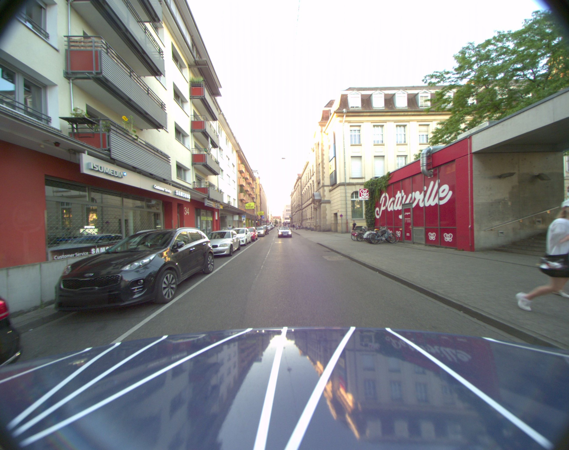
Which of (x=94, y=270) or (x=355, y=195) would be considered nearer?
(x=94, y=270)

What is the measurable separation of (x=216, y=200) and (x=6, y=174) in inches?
525

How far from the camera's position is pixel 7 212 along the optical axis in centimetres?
534

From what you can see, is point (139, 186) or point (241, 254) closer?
point (139, 186)

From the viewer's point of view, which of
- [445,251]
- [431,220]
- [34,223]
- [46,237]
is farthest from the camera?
[431,220]

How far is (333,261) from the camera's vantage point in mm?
9098

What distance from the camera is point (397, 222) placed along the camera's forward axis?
14.0m

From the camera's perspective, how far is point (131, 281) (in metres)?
3.65

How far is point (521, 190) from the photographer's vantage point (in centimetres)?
847

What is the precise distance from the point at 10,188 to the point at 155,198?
6.36 m

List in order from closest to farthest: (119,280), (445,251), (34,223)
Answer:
(119,280)
(34,223)
(445,251)

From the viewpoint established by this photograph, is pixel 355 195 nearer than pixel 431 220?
No

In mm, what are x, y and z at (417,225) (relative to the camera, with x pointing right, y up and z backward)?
(7917, 111, -11966)

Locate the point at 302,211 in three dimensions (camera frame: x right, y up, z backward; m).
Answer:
(5.66, 5.46, -67.78)

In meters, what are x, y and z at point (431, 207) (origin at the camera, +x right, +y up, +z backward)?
(7.96, 1.05, -10.89)

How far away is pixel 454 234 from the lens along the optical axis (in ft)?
31.3

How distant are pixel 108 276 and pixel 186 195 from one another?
1038 cm

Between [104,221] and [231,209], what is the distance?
58.0 feet

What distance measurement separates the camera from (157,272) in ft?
13.4

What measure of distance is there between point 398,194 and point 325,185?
69.6 ft

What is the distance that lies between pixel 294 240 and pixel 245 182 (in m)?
29.7

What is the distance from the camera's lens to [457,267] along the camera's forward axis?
657 centimetres

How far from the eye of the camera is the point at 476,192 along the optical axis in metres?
8.40
